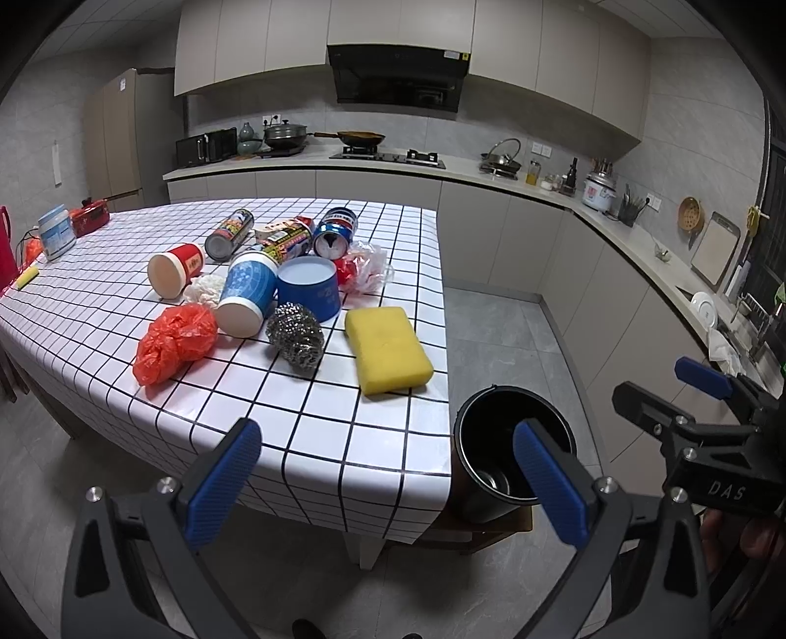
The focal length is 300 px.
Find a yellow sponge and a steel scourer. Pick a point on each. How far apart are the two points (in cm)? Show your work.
Yellow sponge: at (388, 349), depth ≈ 28.7 cm
Steel scourer: at (296, 339), depth ≈ 26.8 cm
Difference in the image plane ≈ 8.5 cm
Depth difference = 28.7 - 26.8 = 1.9 cm
Straight-line distance = √(difference in the image plane² + depth difference²) = √(8.5² + 1.9²) = 8.7 cm
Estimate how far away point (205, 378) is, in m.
0.263
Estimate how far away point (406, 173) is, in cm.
161.2
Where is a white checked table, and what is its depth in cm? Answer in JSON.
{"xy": [344, 443], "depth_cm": 23.2}
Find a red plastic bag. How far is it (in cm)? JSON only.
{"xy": [175, 342], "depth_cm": 24.5}
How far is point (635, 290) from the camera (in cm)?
97.4
